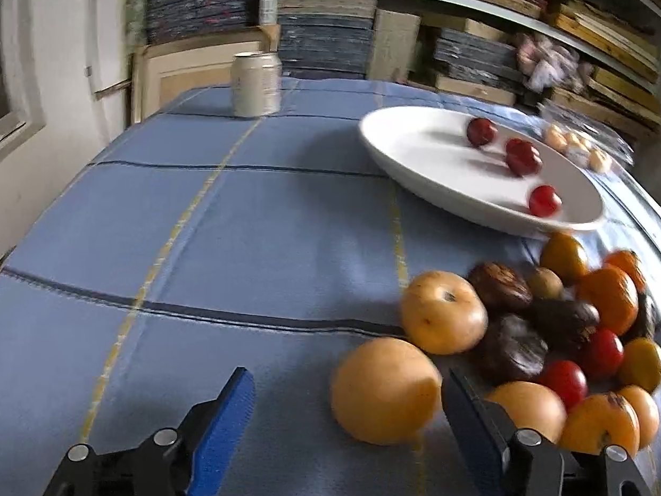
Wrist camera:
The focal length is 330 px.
### In Hebrew reading order, which of the yellow fruit at 384,389 or the can at 257,72 would be read first?
the yellow fruit

### Suppose the lens is sharp at the distance of the yellow fruit at 384,389. Is the can at 257,72 blurry from being behind the focus or in front of the focus?
behind the focus

### If the picture loses rows of pixels from its bottom, does the can at 257,72 outlast the yellow fruit at 384,389?
yes

### If this image were projected onto a see-through screen, is the blue checked cloth at 213,243 on the right or left for viewers on the projector's side?
left

